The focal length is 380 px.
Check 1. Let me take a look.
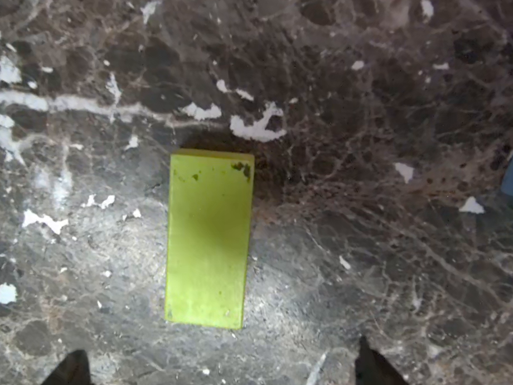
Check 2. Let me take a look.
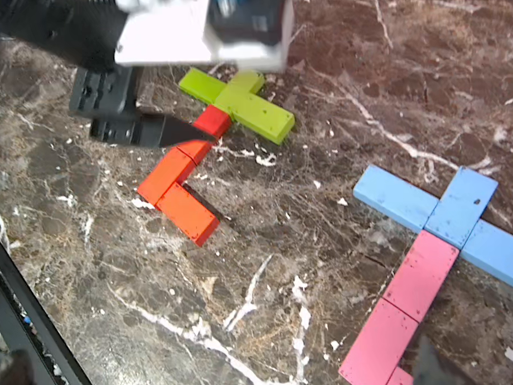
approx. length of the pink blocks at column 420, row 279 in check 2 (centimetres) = 6.0
